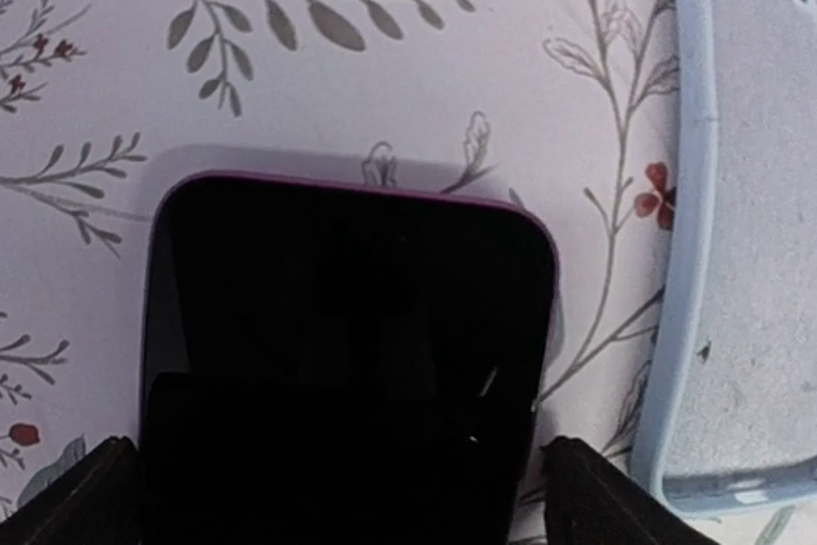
- After a vertical flip of this frame, where would the floral table cloth seen at column 83, row 14 appear: left or right?
- Left
- A vertical line starts at the photo's centre and slides sideways. To reach a side edge without ever crossing the pale blue-grey case seen at column 741, row 426, which way should it slide, left or right?
- Left
- Which half, bottom or top, does the floral table cloth seen at column 83, row 14 occupy after the frame is given a three-quarter turn clockwise?
- Bottom
